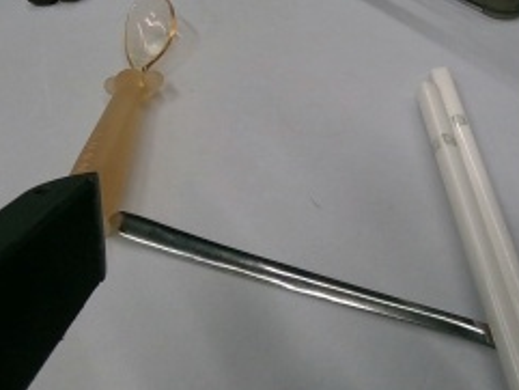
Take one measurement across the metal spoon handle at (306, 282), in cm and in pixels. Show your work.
Physical span: about 12.4 cm
Edges: (116, 223), (491, 339)
Apparent span = sqrt((491 - 116)^2 + (339 - 223)^2) = 393 px
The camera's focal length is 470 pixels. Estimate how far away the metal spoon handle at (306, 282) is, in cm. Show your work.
Distance = focal length * physical span / apparent span = 470 * 12.4 / 393 = 14.8 cm
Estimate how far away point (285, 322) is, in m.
0.137
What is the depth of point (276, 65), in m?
0.213
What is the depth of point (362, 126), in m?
0.182
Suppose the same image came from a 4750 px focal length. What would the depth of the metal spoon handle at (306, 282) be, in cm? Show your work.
Distance = focal length * physical span / apparent span = 4750 * 12.4 / 393 = 149.9 cm
